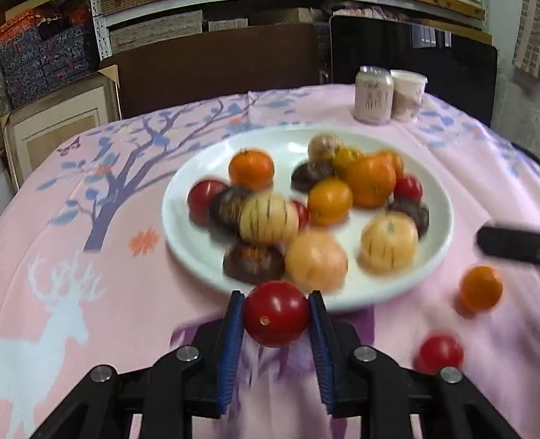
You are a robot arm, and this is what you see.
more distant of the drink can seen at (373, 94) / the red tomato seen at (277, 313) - the drink can
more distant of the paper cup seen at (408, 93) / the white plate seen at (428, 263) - the paper cup
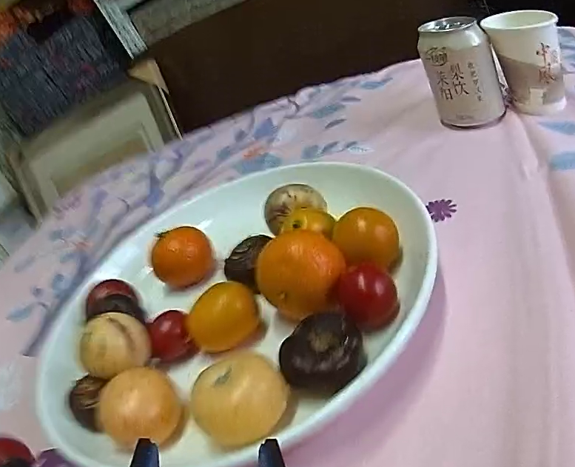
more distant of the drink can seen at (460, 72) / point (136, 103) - point (136, 103)
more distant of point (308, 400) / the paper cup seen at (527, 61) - the paper cup seen at (527, 61)
